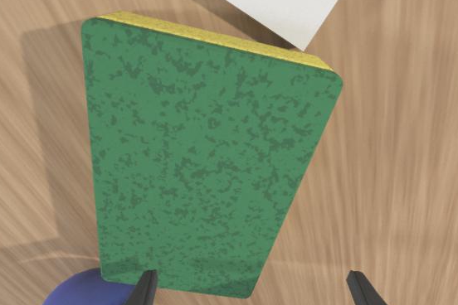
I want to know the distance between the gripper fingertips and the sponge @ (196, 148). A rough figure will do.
That's about 6cm.
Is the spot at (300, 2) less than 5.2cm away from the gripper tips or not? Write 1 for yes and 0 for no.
0
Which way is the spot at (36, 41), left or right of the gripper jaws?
The answer is left.
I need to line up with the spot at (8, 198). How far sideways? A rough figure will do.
Looks like 11cm left.
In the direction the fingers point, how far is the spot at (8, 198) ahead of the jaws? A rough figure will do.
The spot at (8, 198) is 3cm ahead.
